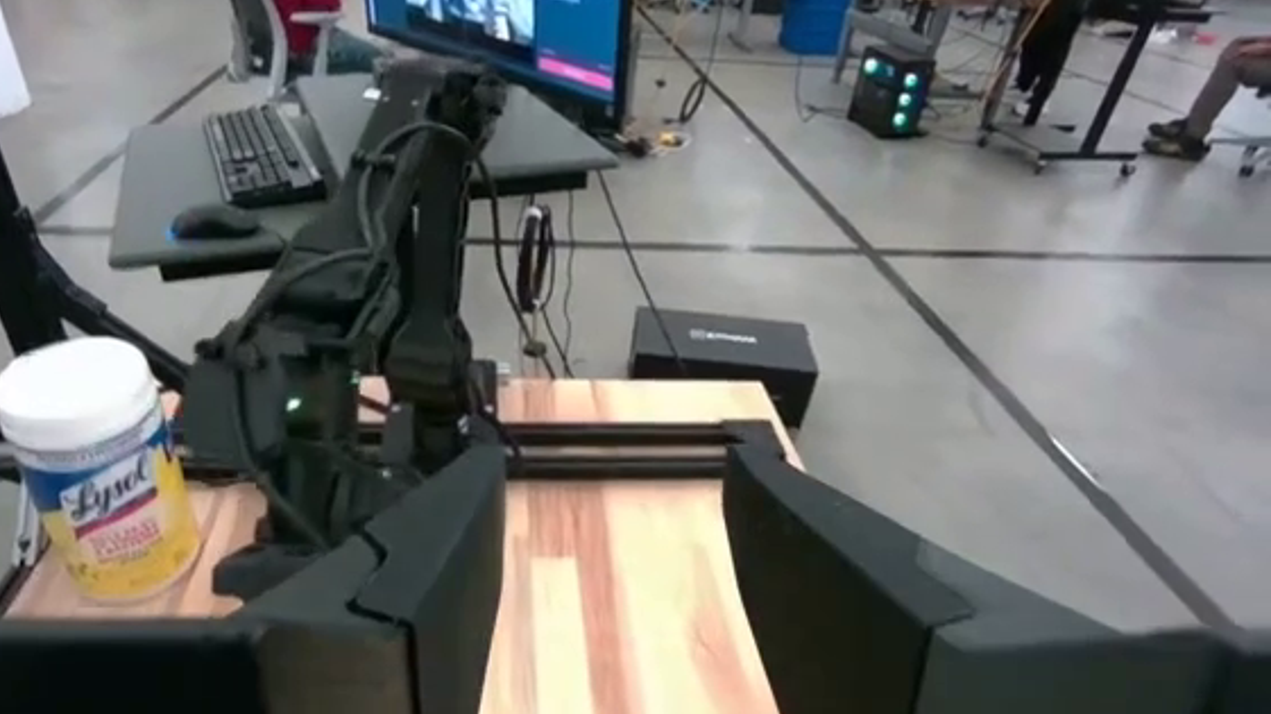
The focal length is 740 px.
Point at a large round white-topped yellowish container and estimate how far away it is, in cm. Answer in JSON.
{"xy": [75, 391], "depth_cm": 54.6}
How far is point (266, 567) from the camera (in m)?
0.396
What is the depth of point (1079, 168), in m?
4.424
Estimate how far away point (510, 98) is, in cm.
146.4
